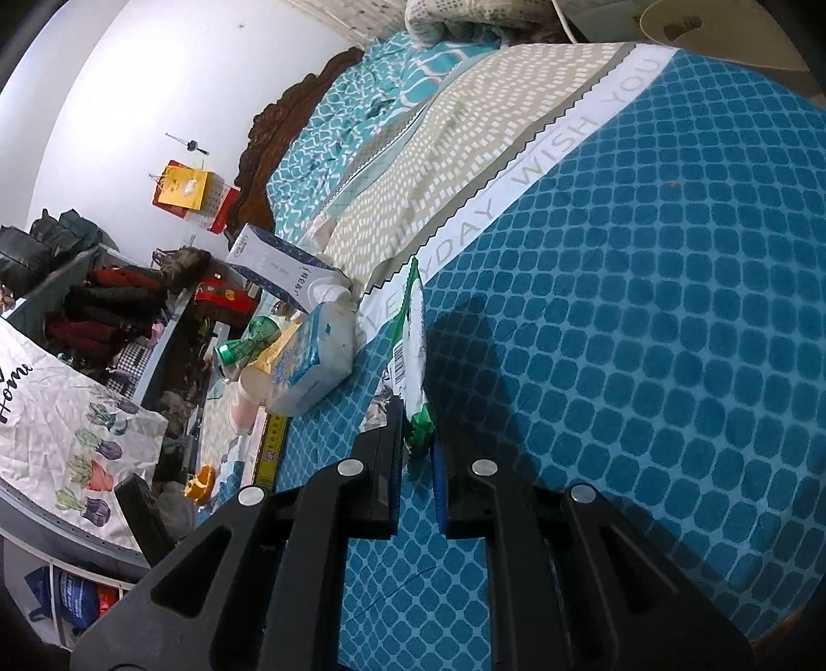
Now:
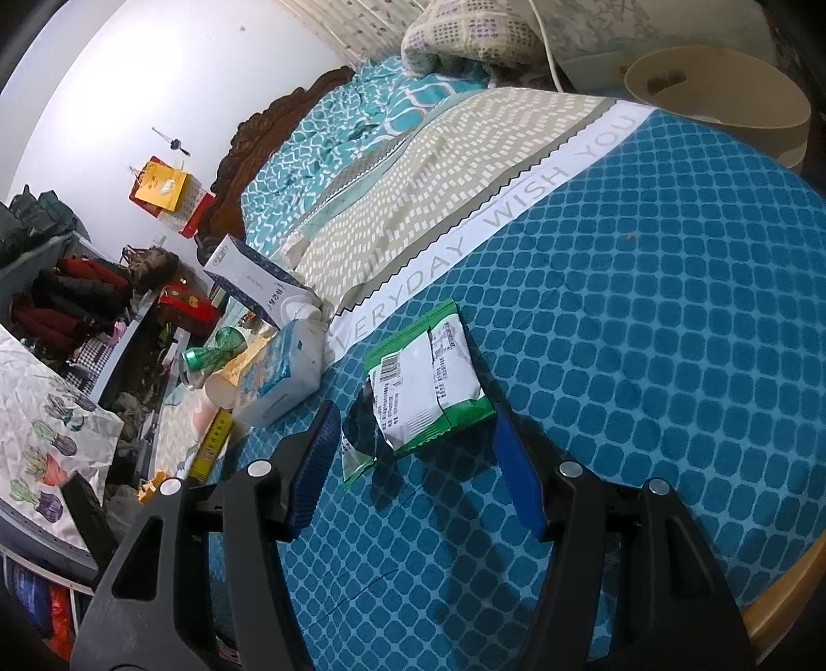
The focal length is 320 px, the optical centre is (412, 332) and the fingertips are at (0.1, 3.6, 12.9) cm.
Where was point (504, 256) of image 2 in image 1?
[538, 215]
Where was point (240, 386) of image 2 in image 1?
[273, 376]
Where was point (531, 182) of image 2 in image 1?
[558, 134]
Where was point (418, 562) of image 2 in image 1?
[456, 560]
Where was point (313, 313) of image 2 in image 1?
[342, 294]
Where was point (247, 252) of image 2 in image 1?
[268, 240]
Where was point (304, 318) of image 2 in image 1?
[332, 300]
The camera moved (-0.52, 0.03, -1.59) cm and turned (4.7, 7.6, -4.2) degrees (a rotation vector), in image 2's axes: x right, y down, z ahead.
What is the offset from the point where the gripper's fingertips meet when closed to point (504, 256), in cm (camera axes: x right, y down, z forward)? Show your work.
Same point in image 1: (538, 215)
Lens distortion: too large to triangulate
Depth by eye ≈ 17.3 cm
Right of the camera ≈ 5.2 cm
Down from the camera ≈ -4.3 cm
From the fingertips = (right, down, depth) − fingertips = (5.2, -4.3, 17.3) − (0.1, 3.6, 12.9) = (5.1, -7.9, 4.4) cm
Between the fingers? no
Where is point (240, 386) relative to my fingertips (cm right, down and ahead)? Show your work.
Same point in image 1: (273, 376)
Lens distortion: too large to triangulate
Depth by eye ≈ 25.3 cm
Right of the camera ≈ -15.4 cm
Down from the camera ≈ 4.8 cm
From the fingertips = (right, down, depth) − fingertips = (-15.4, 4.8, 25.3) − (0.1, 3.6, 12.9) = (-15.5, 1.2, 12.4) cm
Between the fingers? no
